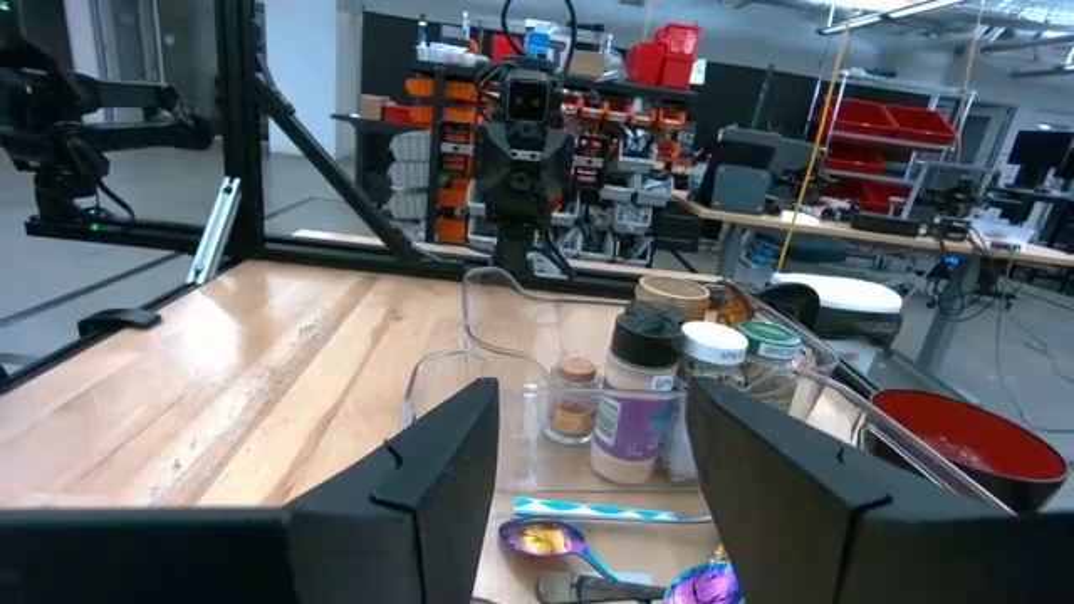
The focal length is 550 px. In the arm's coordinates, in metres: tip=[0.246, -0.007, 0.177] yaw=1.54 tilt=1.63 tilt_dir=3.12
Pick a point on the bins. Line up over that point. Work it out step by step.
Bins: pixel (598, 445)
Going straight down, the gripper lands: below the picture
Gap right in the picture ≈ 0.049 m
Gap up in the picture ≈ 0.235 m
Picture right, in the arm's axes = (cos(yaw), sin(yaw)) = (cos(1.54), sin(1.54)) = (0.031, 1.000)
Picture up, in the arm's axes = (-sin(yaw), cos(yaw)) = (-1.000, 0.031)
Move = gap right · picture right + gap up · picture up = 0.049 · (0.031, 1.000) + 0.235 · (-1.000, 0.031) = (-0.233, 0.056) m
Target = tip + move = (0.246, -0.007) + (-0.233, 0.056) = (0.013, 0.049) m
Distance to move = √((-0.233)² + 0.056²) = 0.240 m
Lined up before moving (within 0.02 m)? 0.240 ≥ 0.02, so no
